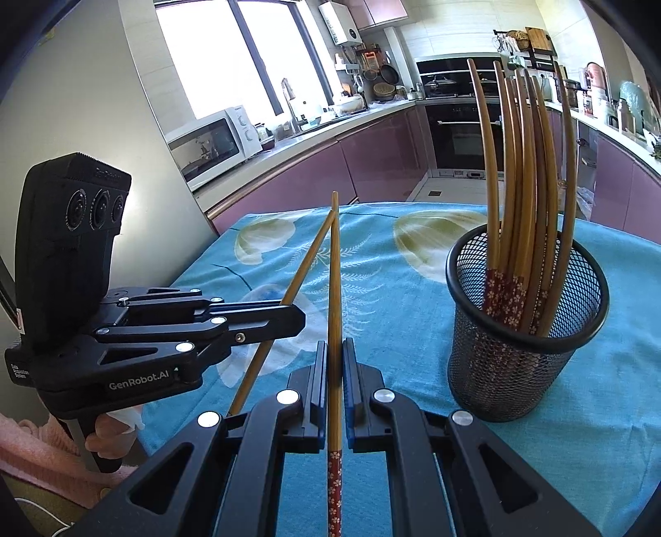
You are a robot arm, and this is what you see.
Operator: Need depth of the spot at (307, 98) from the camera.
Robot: About 1.726 m
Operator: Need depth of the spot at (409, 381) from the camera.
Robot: About 0.170 m
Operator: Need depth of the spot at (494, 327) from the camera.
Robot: About 0.079 m
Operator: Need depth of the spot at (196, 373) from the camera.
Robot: About 0.086 m
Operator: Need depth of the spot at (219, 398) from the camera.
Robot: About 0.206 m
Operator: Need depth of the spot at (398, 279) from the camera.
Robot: About 0.252 m
